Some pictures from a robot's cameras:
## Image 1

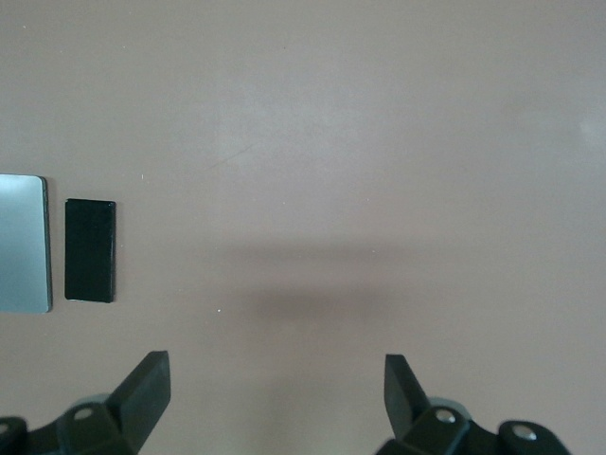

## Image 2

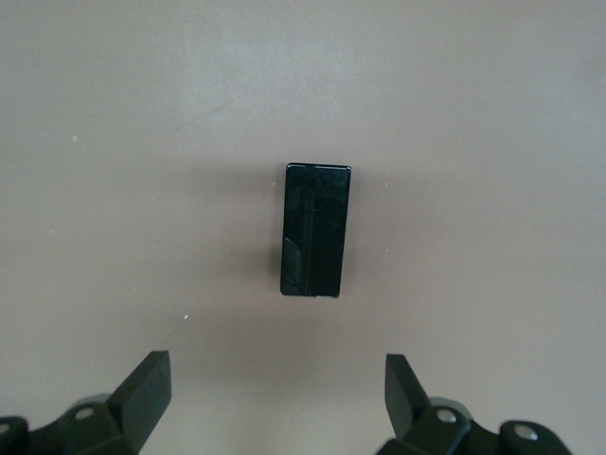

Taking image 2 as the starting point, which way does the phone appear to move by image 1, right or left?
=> left
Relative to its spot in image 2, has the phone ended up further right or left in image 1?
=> left
